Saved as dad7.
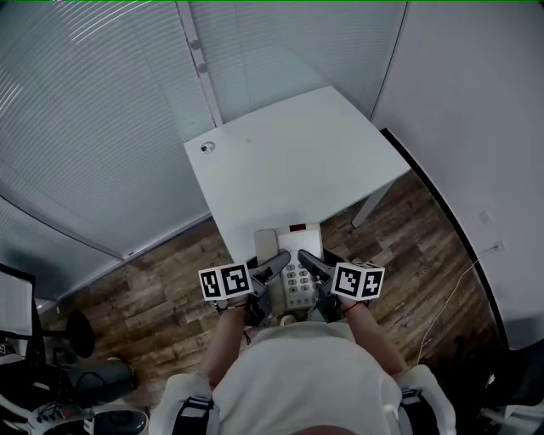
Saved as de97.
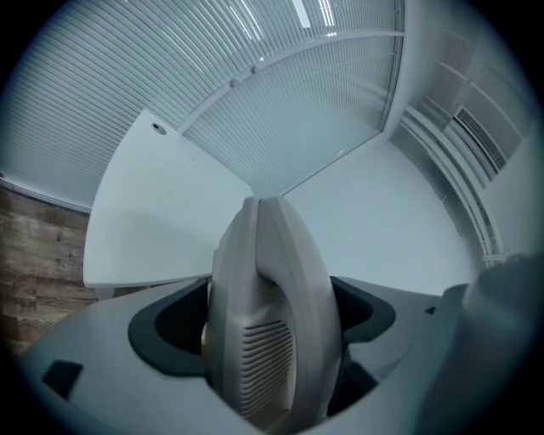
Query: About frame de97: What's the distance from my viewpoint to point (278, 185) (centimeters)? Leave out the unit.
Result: 123
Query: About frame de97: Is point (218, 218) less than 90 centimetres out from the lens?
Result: yes
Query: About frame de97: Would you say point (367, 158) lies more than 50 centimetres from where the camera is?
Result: yes
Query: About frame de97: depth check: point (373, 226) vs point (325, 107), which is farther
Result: point (373, 226)
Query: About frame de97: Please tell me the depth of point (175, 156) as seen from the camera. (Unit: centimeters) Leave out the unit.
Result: 35
